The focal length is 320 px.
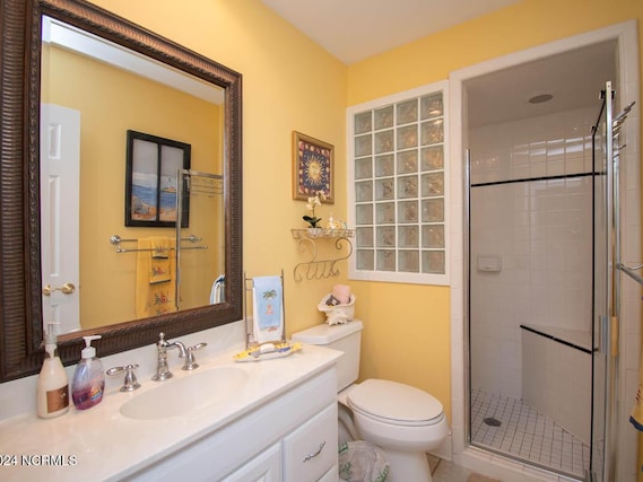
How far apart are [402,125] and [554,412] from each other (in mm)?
2261

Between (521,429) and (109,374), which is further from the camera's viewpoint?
(521,429)

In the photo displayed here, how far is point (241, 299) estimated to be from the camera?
1506 millimetres

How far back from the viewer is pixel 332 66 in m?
2.13

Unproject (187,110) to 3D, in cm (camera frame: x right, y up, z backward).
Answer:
(-55, 54, -137)

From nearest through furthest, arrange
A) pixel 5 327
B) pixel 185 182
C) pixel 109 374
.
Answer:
pixel 5 327
pixel 109 374
pixel 185 182

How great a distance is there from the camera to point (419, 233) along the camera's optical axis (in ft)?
6.48

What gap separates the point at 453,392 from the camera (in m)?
1.81

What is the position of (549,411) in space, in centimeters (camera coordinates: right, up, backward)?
(165, -123, -226)

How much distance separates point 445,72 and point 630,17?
0.80 meters

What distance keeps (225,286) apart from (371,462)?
1.08 m

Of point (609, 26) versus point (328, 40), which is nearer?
point (609, 26)

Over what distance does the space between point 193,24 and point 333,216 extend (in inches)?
48.0

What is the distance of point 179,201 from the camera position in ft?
4.39

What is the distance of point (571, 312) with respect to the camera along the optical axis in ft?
8.00

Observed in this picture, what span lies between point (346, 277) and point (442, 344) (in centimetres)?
73

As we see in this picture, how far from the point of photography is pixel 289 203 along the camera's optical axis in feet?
5.88

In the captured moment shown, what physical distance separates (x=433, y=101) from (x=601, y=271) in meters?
1.26

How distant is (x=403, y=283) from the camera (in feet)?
6.62

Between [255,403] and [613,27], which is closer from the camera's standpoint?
[255,403]

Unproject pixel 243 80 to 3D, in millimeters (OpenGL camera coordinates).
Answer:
(-366, 763, -1561)

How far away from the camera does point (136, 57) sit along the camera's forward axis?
1.22 metres

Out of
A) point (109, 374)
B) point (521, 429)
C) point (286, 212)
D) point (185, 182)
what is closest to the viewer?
point (109, 374)
